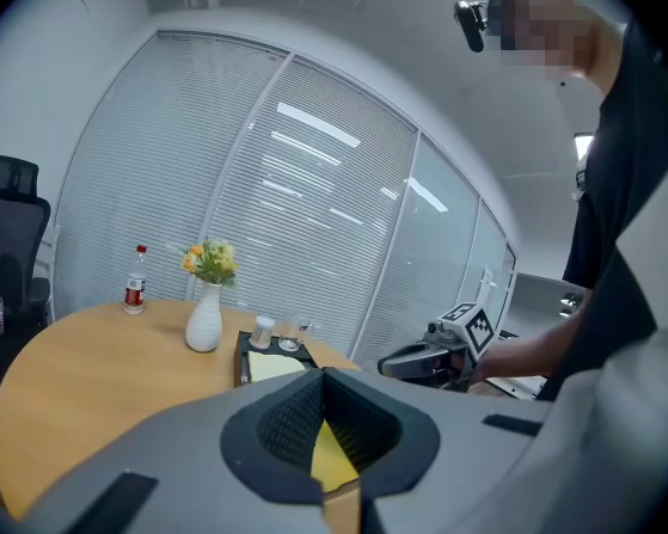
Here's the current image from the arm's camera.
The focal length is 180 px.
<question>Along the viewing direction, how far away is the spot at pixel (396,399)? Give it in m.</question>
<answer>0.062 metres, roughly.</answer>
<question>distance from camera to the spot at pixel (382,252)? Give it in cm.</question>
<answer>Roughly 122.7 centimetres.</answer>
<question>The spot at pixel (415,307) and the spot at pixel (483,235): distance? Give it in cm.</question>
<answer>133.3 centimetres</answer>
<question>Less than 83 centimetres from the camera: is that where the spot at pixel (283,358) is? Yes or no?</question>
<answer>yes</answer>
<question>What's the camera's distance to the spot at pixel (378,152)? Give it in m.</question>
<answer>Roughly 1.123 metres from the viewpoint.</answer>
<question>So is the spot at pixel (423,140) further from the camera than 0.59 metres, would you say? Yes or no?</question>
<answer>yes</answer>
